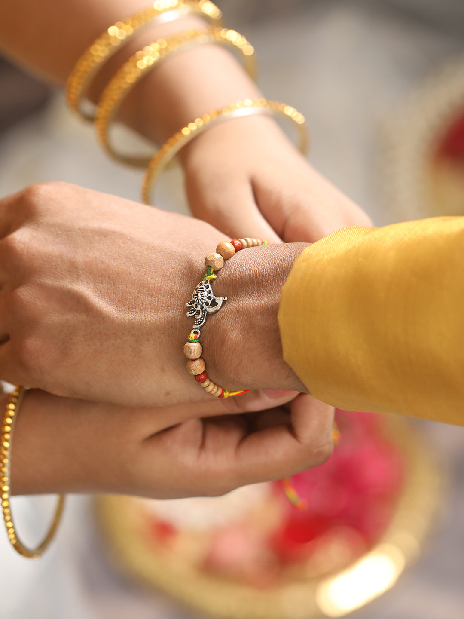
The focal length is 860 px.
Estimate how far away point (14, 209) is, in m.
0.34
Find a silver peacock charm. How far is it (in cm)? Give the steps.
Pixel: (203, 303)
Endpoints: (194, 326), (210, 283)
Apparent size = sqrt((210 - 194)**2 + (326 - 283)**2) = 46 px
True size ~ 1.5 cm
Depth = focal length * true size / apparent size = 860 * 1.5 / 46 = 28.0 cm
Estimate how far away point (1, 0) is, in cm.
41.5
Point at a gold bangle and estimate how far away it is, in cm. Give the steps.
Pixel: (209, 121)
Endpoints: (147, 168), (289, 105)
Apparent size = sqrt((289 - 147)**2 + (168 - 105)**2) = 155 px
True size ~ 6.6 cm
Depth = focal length * true size / apparent size = 860 * 6.6 / 155 = 36.6 cm
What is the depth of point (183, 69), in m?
0.38
